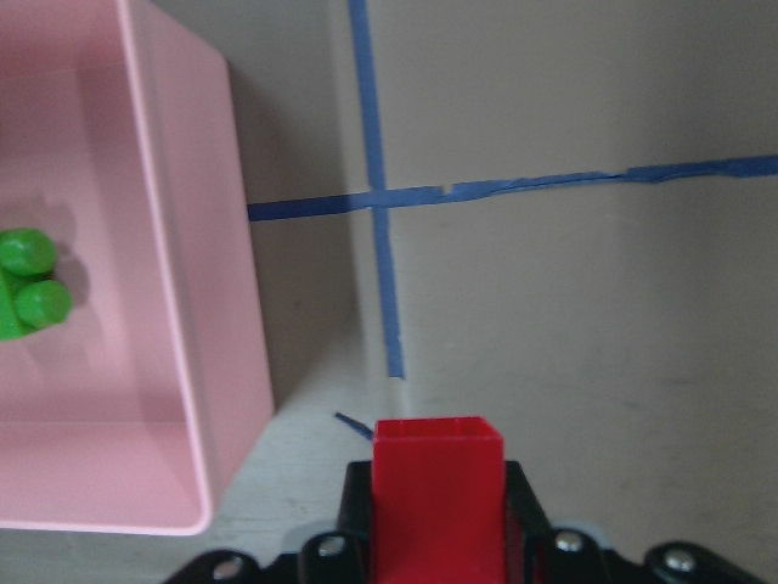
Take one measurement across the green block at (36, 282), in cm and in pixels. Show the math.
Real size: about 6.2 cm
Edges: (36, 230), (36, 330)
Size in the image = 330 - 230 = 100 px
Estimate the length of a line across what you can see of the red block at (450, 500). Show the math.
Real size: about 3.2 cm
Edges: (373, 500), (503, 500)
Size in the image = 503 - 373 = 130 px
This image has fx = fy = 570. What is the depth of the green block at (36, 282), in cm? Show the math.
Depth = focal length * real size / size in the image = 570 * 6.2 / 100 = 35.3 cm
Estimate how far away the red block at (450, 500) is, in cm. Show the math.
Depth = focal length * real size / size in the image = 570 * 3.2 / 130 = 14.0 cm
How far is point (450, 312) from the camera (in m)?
0.335
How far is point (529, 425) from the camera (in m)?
0.338
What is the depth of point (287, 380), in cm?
37.3
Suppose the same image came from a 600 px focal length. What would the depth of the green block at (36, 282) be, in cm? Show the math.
Depth = focal length * real size / size in the image = 600 * 6.2 / 100 = 37.2 cm
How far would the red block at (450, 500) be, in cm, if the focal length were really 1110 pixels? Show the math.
Depth = focal length * real size / size in the image = 1110 * 3.2 / 130 = 27.3 cm
